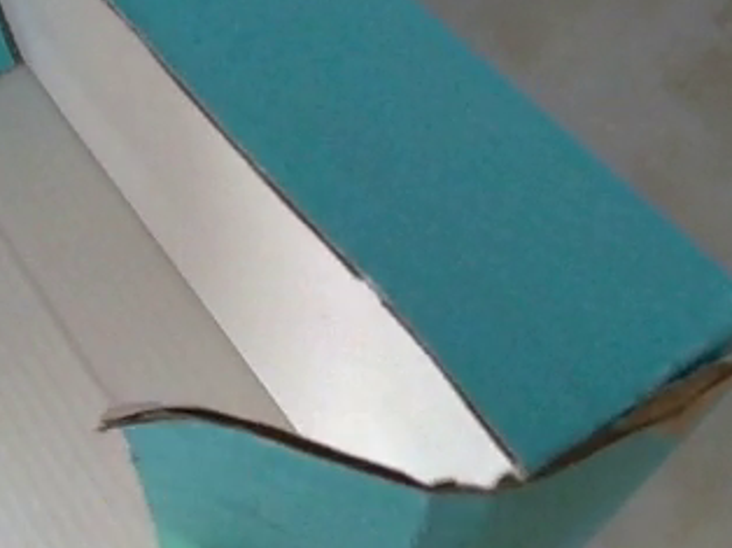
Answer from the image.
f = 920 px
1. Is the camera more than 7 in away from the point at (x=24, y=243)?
Yes
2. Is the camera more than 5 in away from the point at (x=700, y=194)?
Yes
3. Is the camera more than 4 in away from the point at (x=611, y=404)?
No
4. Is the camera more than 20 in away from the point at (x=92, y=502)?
No
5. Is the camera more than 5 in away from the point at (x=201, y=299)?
Yes
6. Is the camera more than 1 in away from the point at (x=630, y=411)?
Yes
